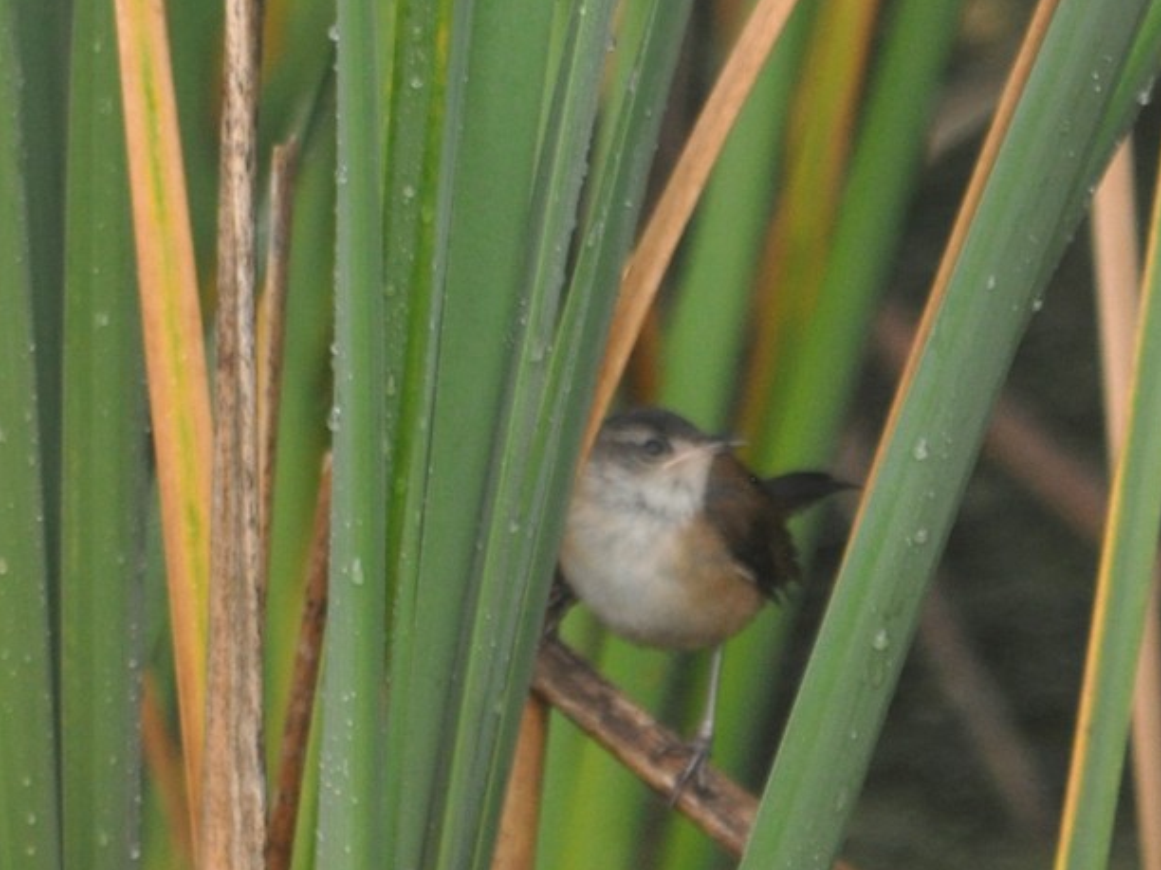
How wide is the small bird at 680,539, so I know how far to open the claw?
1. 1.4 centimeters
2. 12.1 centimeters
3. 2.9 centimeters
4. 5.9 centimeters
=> 4
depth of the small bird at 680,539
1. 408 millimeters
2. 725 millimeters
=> 2
